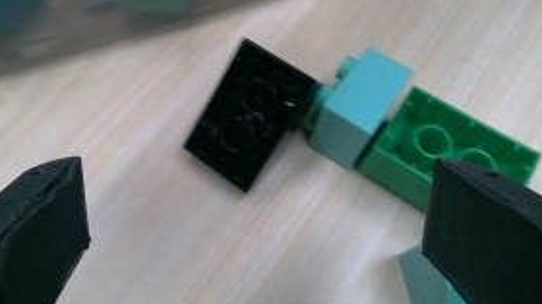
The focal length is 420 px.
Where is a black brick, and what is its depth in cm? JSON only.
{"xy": [248, 117], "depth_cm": 15.6}
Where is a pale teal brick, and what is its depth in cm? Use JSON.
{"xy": [361, 105], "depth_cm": 14.4}
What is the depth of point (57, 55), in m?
0.19
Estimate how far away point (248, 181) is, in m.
0.16
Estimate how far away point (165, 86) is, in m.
0.19
